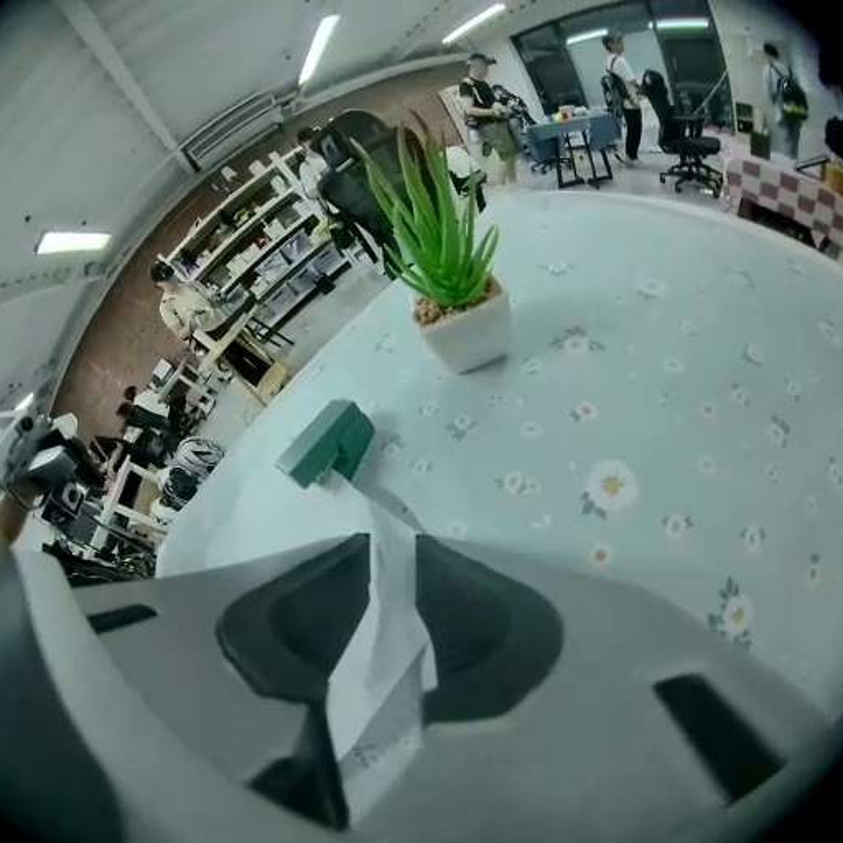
**Question:** What does the stapler measure across?
**Answer:** Around 4 centimetres.

**Question:** How long is the stapler at its longest point?
**Answer:** Around 6 centimetres.

**Question:** please estimate depth for the stapler
**Answer:** Around 14 centimetres.

